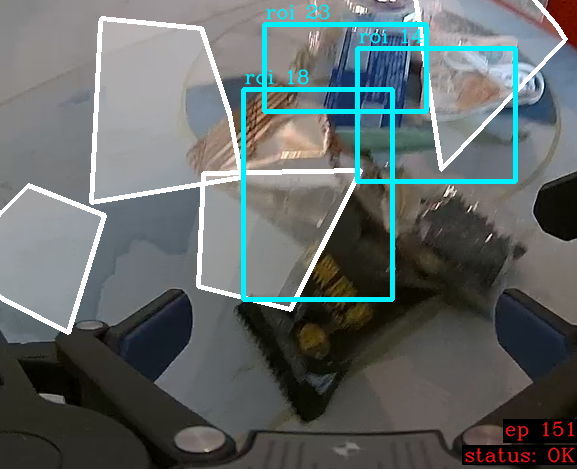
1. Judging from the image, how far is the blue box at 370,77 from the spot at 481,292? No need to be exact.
roughly 5 inches
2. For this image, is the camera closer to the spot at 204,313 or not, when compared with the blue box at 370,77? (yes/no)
yes
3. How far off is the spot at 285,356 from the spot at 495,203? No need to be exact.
roughly 5 inches
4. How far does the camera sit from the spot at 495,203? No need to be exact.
roughly 9 inches
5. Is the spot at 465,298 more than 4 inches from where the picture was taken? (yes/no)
yes
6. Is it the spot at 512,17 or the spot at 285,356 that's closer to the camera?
the spot at 285,356
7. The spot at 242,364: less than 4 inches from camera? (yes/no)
no
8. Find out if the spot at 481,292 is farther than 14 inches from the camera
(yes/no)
no
